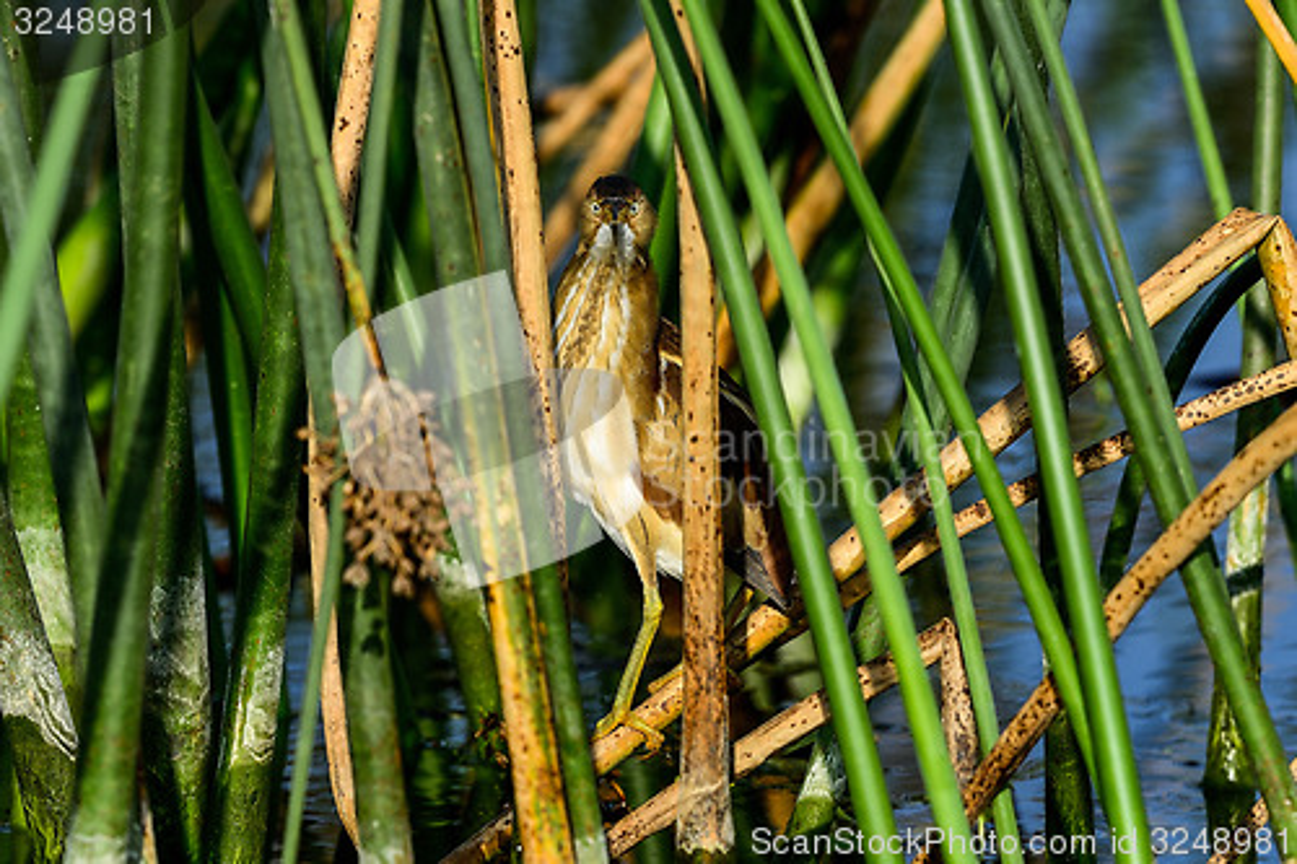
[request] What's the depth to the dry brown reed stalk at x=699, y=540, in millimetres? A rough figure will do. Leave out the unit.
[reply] 804
